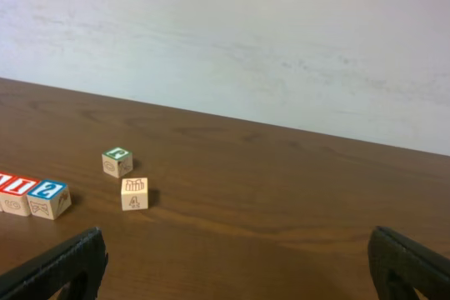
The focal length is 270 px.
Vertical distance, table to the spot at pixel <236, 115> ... 0.000m
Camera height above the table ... 0.248m
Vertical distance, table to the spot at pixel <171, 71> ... 0.073m
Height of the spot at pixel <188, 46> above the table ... 0.133m
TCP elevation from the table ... 0.171m
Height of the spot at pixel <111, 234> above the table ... 0.000m
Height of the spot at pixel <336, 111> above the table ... 0.049m
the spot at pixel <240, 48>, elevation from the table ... 0.146m
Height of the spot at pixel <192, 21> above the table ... 0.184m
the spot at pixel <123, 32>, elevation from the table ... 0.141m
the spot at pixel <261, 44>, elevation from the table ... 0.162m
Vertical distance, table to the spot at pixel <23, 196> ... 0.029m
